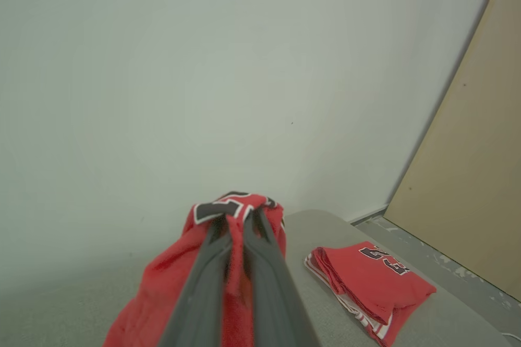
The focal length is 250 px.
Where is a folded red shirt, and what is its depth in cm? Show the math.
Pixel: (371, 281)
Edge pixels: (321, 247), (408, 317)
Span in the image = √((408 − 321)² + (317 − 247)²) = 112 px
True span ≈ 18.1 cm
Depth = focal length × true span / span in the image = 250 × 18.1 / 112 = 40.4 cm
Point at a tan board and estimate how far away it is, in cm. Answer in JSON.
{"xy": [500, 182], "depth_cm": 100.5}
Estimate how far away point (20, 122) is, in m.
0.354
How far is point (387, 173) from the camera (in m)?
1.176
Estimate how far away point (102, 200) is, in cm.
47.7
